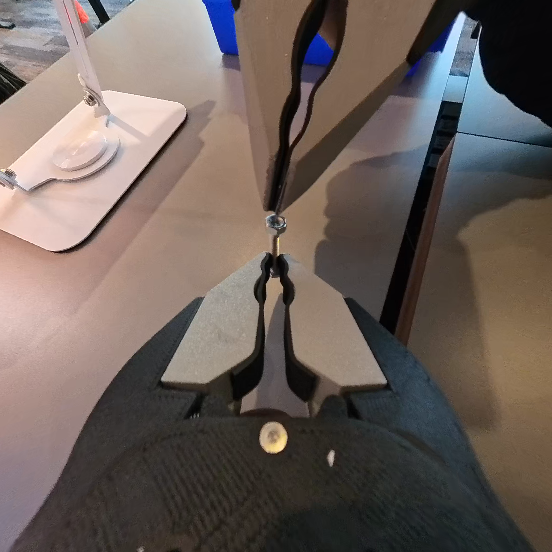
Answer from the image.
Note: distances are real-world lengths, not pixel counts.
How much is the distance from the spot at (456, 177) to the spot at (132, 17)?

0.605 m

Taking 5.5 m as the threshold, is the spot at (11, 44) beyond it from the camera? Write 1 for yes and 0 for no.

0

Next: the spot at (55, 362) or the spot at (108, 241), which is closer to the camera?

the spot at (55, 362)

For the log: distance between the spot at (281, 75) and the spot at (379, 232)?

0.147 m

